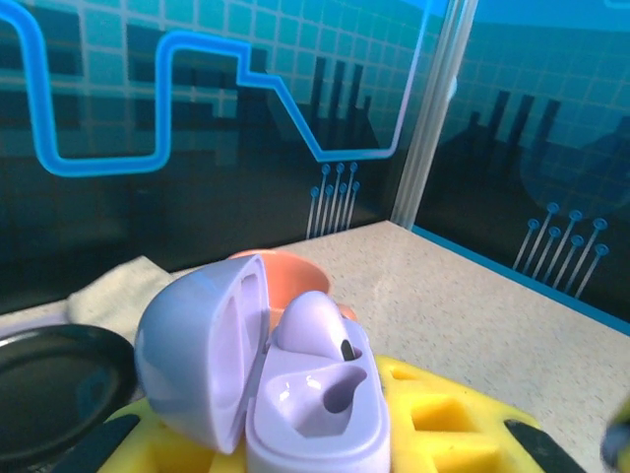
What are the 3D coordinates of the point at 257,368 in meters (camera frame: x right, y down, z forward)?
(-0.011, 0.024, 0.071)

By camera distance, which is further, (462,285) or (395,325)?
(462,285)

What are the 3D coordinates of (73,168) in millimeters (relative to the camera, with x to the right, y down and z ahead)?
(-248, -69, 389)

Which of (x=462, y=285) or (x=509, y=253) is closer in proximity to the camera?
(x=462, y=285)

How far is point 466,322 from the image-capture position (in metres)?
0.523

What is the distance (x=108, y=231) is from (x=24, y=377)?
17.8 centimetres

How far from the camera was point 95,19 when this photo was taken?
0.353m

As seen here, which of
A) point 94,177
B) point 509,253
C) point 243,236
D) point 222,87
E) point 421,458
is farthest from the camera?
point 509,253

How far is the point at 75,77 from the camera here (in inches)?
14.16

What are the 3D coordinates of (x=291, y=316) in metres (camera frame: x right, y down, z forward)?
(-0.005, 0.016, 0.077)

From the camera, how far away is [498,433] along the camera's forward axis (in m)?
0.058

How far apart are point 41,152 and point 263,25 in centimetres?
28.9

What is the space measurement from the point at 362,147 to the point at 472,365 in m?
0.417

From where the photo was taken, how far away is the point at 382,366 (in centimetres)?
7.9

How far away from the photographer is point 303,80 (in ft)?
1.801

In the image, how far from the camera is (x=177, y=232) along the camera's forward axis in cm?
50.4

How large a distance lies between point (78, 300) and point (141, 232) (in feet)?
0.369

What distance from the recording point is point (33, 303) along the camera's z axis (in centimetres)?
41.3

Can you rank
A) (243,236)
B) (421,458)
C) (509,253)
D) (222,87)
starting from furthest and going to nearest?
(509,253)
(243,236)
(222,87)
(421,458)

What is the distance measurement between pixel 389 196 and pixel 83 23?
0.621m

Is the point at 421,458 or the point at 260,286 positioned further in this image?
the point at 260,286

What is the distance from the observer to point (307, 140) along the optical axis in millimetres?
601

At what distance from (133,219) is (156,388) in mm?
449
